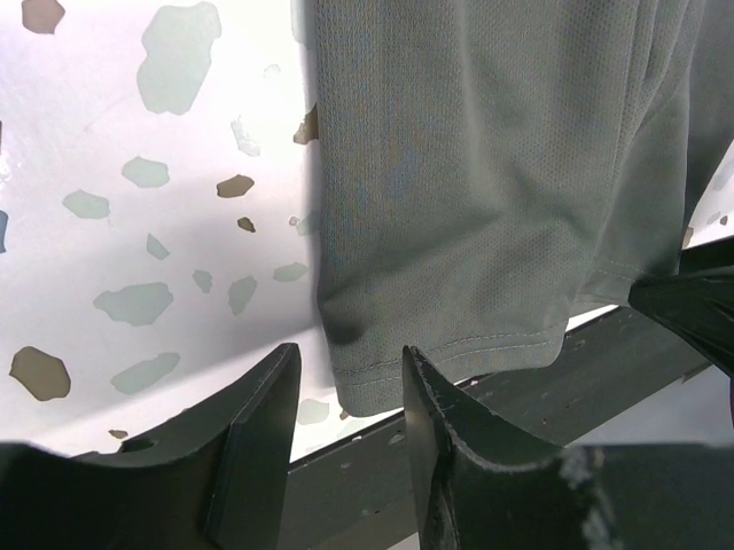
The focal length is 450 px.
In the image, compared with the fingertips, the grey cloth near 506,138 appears higher.
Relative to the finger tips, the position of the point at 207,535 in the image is lower.
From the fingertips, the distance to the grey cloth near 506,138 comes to 9.4 cm.
